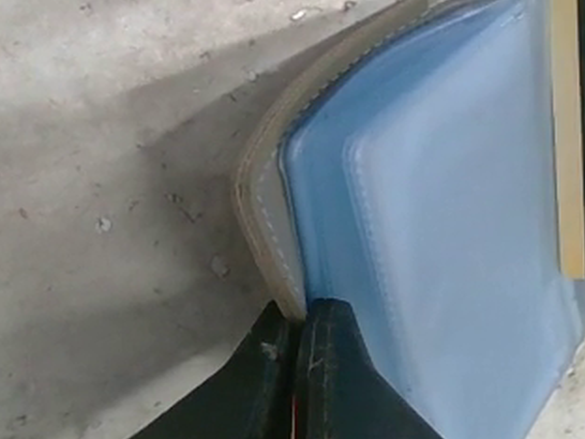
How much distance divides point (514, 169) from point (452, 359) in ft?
0.125

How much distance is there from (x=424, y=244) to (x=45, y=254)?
6.3 cm

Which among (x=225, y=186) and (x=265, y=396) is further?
(x=225, y=186)

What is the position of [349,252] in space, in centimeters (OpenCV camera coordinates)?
(1.0, 0.5, 13.3)

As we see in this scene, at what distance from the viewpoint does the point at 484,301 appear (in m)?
0.156

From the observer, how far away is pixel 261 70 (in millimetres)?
138

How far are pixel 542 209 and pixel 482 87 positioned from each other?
0.114 feet

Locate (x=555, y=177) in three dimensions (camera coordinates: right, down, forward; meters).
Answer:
(0.054, -0.009, 0.164)

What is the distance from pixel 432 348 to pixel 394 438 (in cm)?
6.5

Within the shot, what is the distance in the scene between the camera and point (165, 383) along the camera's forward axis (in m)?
0.154

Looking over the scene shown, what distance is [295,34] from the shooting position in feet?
0.455

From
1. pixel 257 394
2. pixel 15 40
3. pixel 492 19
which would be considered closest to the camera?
pixel 257 394

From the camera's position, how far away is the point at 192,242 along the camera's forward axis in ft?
0.475

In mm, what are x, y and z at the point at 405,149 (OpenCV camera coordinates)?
(19, -11, 132)

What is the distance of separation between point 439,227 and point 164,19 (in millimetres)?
58

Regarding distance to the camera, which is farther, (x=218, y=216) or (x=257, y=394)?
(x=218, y=216)

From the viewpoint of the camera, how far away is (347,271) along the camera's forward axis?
0.440ft

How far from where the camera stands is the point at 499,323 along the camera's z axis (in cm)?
16.1

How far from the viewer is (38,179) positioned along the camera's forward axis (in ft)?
0.419

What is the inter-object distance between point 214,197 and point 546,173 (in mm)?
68

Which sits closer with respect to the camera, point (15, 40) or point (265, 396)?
point (265, 396)

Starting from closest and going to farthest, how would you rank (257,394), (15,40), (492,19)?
1. (257,394)
2. (15,40)
3. (492,19)

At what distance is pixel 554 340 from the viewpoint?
7.00 inches
